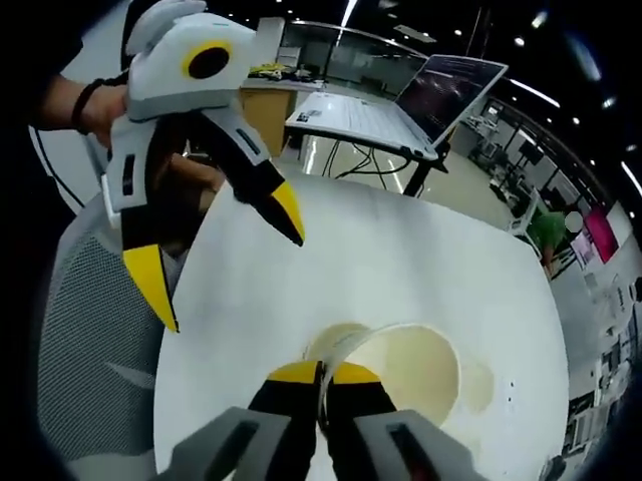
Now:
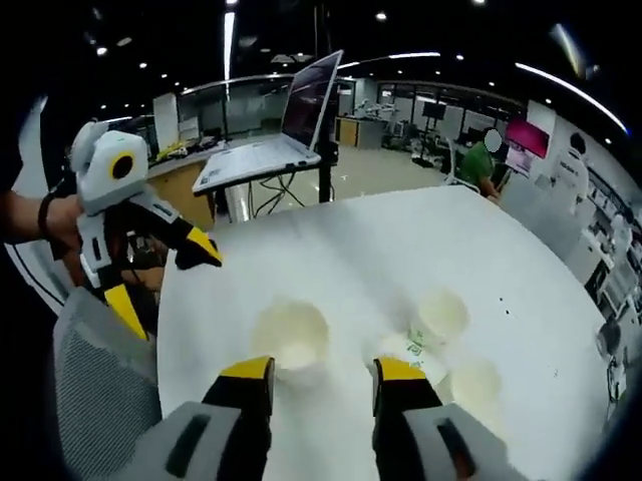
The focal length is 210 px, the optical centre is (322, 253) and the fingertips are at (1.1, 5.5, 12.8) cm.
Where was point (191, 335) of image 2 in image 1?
[223, 280]
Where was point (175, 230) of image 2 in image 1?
[255, 175]
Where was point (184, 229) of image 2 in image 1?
[270, 181]
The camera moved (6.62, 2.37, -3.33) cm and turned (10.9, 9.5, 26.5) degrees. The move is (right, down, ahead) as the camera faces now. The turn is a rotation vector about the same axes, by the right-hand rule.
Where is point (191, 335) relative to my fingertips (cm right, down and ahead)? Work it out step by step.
In image 1: (223, 280)
Lens distortion: too large to triangulate
Depth ≈ 25.9 cm
Right of the camera ≈ -20.3 cm
Down from the camera ≈ 12.7 cm
Offset = (right, down, depth) − fingertips = (-20.3, 12.7, 25.9) − (1.1, 5.5, 12.8) = (-21.4, 7.2, 13.1) cm
Between the fingers? no
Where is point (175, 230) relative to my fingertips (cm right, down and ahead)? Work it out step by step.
In image 1: (255, 175)
Lens distortion: too large to triangulate
Depth ≈ 18.0 cm
Right of the camera ≈ -15.5 cm
Down from the camera ≈ -2.3 cm
Offset = (right, down, depth) − fingertips = (-15.5, -2.3, 18.0) − (1.1, 5.5, 12.8) = (-16.6, -7.8, 5.2) cm
Between the fingers? no
